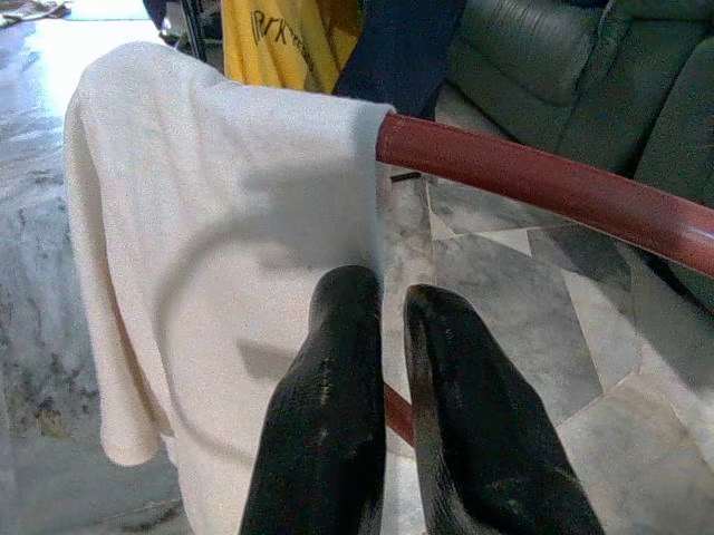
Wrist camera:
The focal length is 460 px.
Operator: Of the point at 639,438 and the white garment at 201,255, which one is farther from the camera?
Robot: point at 639,438
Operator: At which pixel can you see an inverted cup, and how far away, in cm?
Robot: Inverted cup not found
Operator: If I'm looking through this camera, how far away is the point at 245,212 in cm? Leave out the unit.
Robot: 12
